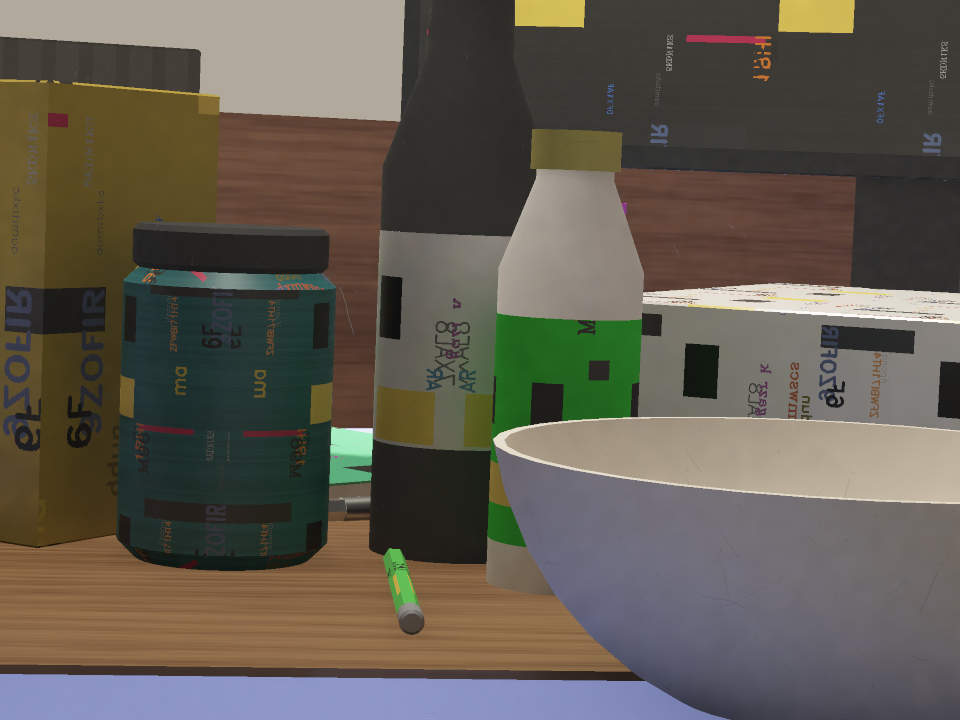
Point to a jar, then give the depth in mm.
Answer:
[226, 396], 747 mm

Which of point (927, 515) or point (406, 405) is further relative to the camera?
point (406, 405)

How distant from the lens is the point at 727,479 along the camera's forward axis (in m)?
0.676

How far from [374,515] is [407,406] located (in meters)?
0.045

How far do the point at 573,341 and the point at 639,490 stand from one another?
0.676 feet

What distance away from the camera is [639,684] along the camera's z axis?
621mm

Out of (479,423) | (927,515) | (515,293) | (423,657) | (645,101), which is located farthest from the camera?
(645,101)

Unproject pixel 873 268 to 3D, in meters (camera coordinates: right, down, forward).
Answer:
(0.203, -0.047, 1.166)

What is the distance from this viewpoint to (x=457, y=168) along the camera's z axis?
77.9 centimetres

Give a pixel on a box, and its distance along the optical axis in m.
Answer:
(73, 281), 0.792 m

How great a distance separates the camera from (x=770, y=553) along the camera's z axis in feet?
1.691

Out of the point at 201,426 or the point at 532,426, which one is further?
the point at 201,426

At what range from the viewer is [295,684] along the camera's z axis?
0.604 meters

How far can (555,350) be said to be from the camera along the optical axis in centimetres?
73.0

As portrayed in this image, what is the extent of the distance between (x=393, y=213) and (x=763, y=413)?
15.5 cm

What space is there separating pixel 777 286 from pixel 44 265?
0.381 meters

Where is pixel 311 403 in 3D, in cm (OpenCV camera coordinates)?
(-5.7, 1.5, 76.3)

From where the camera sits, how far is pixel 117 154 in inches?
31.77

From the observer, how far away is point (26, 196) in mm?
781
